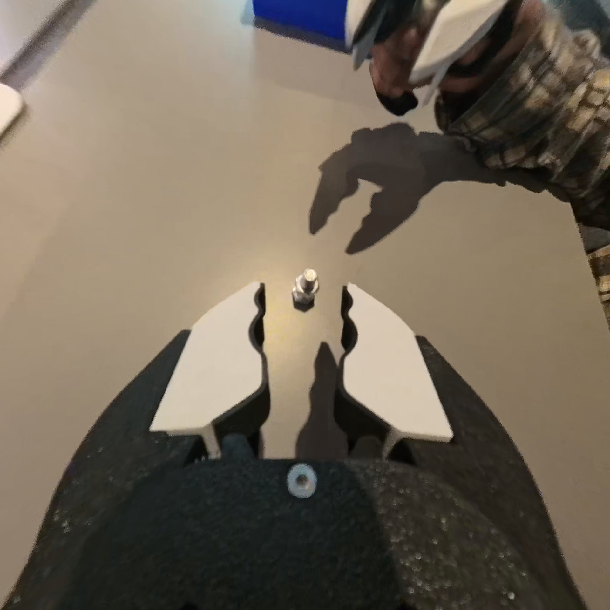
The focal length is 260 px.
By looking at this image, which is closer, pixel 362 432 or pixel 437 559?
pixel 437 559

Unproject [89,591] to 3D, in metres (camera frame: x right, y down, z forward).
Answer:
(-0.031, 0.041, 0.037)

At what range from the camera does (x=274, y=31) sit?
0.323 m

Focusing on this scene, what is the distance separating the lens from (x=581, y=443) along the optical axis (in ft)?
0.658

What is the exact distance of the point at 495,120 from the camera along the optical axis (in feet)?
0.791

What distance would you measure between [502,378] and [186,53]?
1.497 ft

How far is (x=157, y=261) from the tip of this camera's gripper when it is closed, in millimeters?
129

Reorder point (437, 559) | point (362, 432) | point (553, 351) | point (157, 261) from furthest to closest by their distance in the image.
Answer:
point (553, 351) > point (157, 261) > point (362, 432) > point (437, 559)

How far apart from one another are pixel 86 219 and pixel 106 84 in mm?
159

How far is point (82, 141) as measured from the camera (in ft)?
0.742

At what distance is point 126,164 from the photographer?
0.739 ft

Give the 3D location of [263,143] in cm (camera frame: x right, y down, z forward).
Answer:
(-4.2, -16.3, 25.8)

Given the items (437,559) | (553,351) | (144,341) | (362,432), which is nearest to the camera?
(437,559)

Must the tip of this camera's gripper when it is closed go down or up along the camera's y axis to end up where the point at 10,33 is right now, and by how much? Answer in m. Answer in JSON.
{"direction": "up", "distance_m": 0.262}

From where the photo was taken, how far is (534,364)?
0.219 meters

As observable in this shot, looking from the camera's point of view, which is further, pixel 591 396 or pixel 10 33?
pixel 10 33

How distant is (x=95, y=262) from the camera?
19.2 cm

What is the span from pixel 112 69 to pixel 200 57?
91mm

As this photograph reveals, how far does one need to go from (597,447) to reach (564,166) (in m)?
0.274

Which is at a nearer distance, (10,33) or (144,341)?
(144,341)

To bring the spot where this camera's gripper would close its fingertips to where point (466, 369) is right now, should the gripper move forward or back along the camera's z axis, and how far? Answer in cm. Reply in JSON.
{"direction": "forward", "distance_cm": 6.4}

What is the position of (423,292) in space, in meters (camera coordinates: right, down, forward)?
(0.105, -0.011, 0.227)

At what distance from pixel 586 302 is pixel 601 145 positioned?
15.6 cm

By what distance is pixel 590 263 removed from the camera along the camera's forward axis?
11.25 inches

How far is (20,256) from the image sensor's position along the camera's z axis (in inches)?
7.30

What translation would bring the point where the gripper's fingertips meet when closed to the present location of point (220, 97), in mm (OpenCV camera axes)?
(-89, -209, 127)

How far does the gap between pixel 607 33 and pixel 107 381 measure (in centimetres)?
372.9
